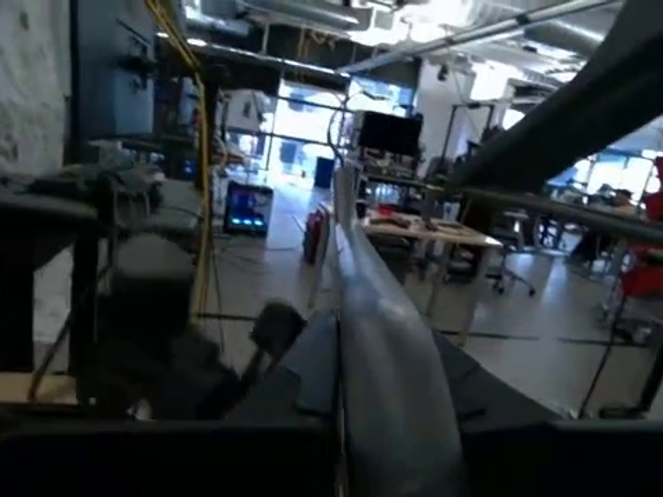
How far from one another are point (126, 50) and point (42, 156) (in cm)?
134.9

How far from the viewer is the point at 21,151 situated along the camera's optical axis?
1909mm

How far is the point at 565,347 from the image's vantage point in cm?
340.8

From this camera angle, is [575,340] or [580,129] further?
[575,340]

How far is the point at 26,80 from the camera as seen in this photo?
1.987m

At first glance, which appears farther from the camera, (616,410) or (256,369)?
(616,410)

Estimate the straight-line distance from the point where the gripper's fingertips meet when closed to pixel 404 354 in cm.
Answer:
3.9

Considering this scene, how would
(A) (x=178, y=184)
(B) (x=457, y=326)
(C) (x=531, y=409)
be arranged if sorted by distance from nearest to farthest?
(C) (x=531, y=409), (A) (x=178, y=184), (B) (x=457, y=326)

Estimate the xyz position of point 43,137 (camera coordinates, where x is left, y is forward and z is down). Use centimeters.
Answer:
(136.3, 205.9, -52.6)

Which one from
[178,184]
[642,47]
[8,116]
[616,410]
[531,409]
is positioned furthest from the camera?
[616,410]

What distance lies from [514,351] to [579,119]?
3179 millimetres

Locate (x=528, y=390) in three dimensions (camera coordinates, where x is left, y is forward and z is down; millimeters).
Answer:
(-1197, 2710, 862)

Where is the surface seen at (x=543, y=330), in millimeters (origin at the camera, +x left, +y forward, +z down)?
(-1741, 3663, 676)

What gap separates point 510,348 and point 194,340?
128.66 inches

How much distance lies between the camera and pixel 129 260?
1.142 feet

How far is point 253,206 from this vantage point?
14.744 feet

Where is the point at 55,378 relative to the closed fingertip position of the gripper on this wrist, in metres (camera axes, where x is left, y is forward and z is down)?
(0.514, 0.690, 0.221)

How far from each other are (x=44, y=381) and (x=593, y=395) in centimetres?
295.1

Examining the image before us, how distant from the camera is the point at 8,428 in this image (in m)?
0.651

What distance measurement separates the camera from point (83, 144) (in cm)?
87.5

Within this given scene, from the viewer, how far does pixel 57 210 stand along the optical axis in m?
0.910

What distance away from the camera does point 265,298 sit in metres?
3.286

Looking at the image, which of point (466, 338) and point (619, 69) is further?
point (466, 338)

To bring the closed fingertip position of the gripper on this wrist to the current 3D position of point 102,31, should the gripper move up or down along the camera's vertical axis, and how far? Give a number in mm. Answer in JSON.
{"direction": "up", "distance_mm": 466}

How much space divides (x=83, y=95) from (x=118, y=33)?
21.9 centimetres

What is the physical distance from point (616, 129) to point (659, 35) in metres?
0.092

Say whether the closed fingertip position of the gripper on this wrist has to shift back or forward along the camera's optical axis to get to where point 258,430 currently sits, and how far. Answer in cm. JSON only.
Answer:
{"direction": "back", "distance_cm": 7.6}
